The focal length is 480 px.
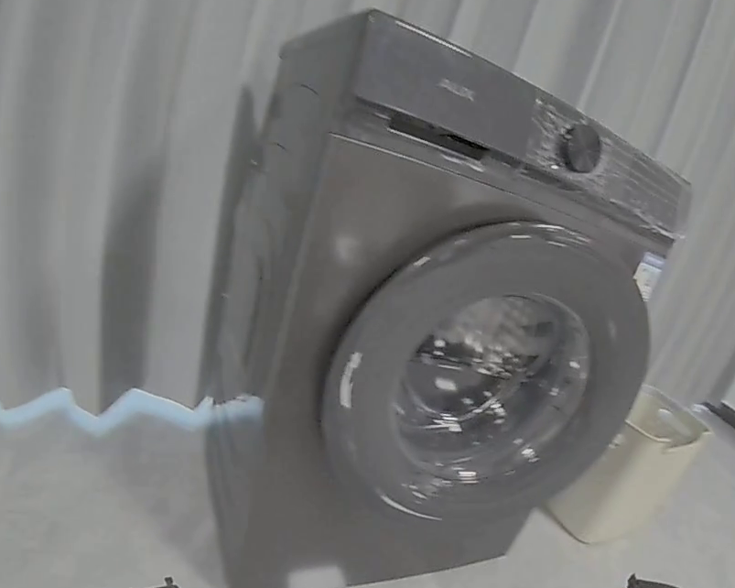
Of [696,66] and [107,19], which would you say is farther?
[696,66]

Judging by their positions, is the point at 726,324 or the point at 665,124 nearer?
the point at 665,124

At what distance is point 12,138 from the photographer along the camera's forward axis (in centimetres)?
72.3

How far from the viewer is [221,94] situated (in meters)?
0.855

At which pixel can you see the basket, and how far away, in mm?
(630, 473), 937 mm

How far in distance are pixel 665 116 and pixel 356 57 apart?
4.351ft

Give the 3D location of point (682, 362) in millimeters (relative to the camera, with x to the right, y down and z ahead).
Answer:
(1500, 296, 1965)

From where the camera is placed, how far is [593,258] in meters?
0.563

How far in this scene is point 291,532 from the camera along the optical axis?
634 mm

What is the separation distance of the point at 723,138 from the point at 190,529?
2.022 metres

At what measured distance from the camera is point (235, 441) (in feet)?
2.231

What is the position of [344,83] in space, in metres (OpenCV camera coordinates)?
(-0.022, -0.196, 0.427)

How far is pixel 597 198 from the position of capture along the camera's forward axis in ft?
1.894

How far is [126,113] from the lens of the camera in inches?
30.75

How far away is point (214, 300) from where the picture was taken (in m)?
0.992

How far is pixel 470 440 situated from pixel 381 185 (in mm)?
452

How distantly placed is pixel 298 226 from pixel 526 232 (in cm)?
25.7

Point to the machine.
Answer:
[430, 327]

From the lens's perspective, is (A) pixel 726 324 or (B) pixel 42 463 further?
(A) pixel 726 324
